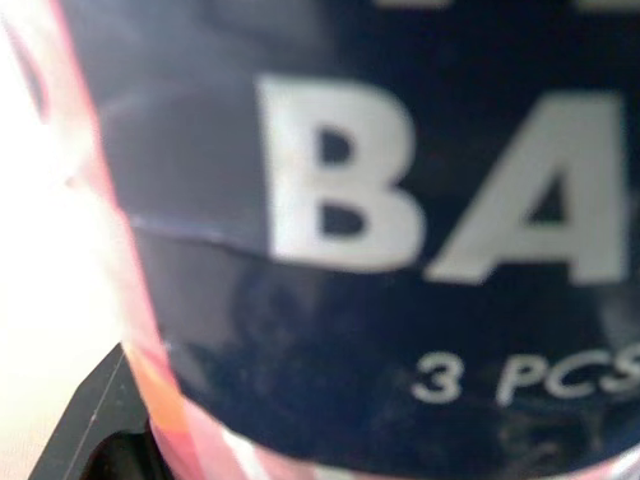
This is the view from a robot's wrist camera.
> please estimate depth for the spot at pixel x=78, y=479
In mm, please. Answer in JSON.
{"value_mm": 58}
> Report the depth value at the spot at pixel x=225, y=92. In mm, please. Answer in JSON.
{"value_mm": 36}
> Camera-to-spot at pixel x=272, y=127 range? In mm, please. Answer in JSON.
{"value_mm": 36}
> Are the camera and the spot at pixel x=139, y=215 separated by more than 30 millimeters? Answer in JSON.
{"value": true}
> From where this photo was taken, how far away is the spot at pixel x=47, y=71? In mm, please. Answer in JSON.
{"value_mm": 42}
